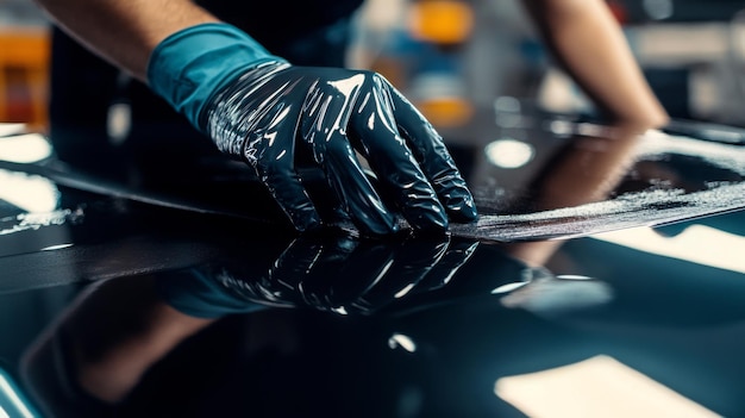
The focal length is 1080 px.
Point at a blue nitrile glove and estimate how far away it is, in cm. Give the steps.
Pixel: (313, 131)
Endpoints: (156, 50), (475, 214)
Size in the image = sqrt((475 - 156)^2 + (214 - 50)^2) = 359 px
True size: about 21.0 cm
Depth = focal length * true size / size in the image = 1080 * 21.0 / 359 = 63.2 cm
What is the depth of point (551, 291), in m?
0.520
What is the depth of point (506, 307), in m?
0.504
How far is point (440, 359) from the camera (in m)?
0.472
